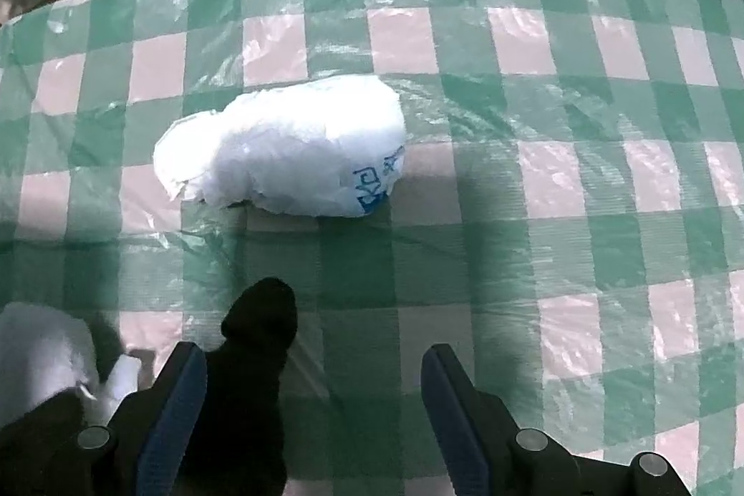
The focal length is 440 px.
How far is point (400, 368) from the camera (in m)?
0.166
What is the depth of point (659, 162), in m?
0.165
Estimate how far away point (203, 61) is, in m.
0.194
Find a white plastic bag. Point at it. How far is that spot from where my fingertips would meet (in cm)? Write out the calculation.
Where the fingertips would meet: pixel (317, 364), depth ≈ 12.9 cm
White plastic bag: pixel (322, 146), depth ≈ 14.8 cm
Forward = object depth - fingertip depth = 14.8 - 12.9 = 1.9 cm
Right of the fingertips ≈ 0.2 cm
Down from the fingertips ≈ -6.9 cm
Straight-line distance = √(forward² + right² + down²) = √(1.9² + 0.2² + (-6.9)²) = 7.2 cm
